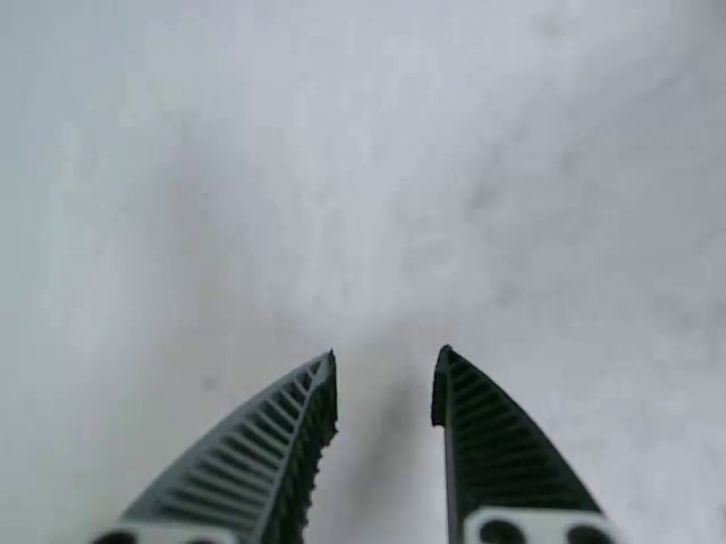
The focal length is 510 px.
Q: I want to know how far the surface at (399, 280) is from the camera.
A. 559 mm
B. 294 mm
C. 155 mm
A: C. 155 mm
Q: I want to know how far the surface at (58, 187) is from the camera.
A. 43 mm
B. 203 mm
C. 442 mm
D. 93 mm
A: B. 203 mm
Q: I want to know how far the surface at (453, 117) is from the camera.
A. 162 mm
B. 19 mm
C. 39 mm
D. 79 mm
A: A. 162 mm
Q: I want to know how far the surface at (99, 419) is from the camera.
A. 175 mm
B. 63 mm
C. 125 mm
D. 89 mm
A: A. 175 mm
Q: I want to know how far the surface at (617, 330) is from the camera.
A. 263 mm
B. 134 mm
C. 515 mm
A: B. 134 mm
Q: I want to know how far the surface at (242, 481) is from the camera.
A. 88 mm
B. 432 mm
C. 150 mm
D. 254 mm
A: A. 88 mm
